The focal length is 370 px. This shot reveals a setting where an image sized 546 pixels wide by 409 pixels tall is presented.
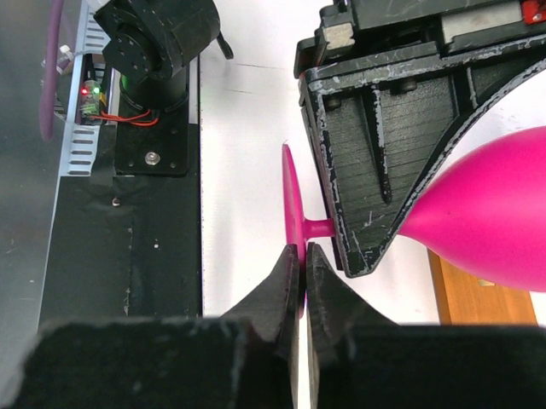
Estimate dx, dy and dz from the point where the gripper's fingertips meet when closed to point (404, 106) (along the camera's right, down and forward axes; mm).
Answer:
(39, -57, -10)

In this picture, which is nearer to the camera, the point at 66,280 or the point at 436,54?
the point at 436,54

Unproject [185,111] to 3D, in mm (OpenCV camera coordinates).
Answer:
(-94, -102, 412)

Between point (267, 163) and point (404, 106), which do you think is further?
point (267, 163)

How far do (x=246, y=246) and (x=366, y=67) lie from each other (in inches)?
10.77

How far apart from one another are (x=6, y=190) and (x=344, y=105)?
1.113 feet

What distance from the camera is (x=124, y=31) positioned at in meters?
0.295

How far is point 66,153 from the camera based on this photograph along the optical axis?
0.373 metres

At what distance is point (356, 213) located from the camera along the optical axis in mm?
146

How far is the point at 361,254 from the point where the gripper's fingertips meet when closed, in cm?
2.4

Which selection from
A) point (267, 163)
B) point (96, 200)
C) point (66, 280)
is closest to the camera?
point (66, 280)

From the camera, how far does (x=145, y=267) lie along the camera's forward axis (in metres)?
0.350

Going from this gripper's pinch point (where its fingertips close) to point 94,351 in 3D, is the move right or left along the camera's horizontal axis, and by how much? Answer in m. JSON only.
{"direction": "left", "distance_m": 0.028}

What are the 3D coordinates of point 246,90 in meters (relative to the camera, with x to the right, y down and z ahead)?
(-0.030, -0.136, 0.446)

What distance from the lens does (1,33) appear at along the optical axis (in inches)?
15.90

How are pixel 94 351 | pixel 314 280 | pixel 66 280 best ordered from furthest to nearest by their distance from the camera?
pixel 66 280 → pixel 314 280 → pixel 94 351

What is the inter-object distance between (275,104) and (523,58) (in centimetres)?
33.9

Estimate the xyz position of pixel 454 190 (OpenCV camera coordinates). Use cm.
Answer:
(7.6, -0.6, 14.7)

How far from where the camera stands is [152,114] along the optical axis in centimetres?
39.6

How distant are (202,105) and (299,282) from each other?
14.04 inches

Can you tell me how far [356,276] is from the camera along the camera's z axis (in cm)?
15.2

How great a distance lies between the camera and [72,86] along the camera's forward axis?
394mm

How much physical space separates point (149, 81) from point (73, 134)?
95mm

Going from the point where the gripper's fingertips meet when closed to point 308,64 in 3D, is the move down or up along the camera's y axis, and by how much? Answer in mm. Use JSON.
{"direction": "up", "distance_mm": 75}

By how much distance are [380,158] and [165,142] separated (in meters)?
0.300

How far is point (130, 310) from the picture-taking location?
335mm

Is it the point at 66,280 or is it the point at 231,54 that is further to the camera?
the point at 231,54
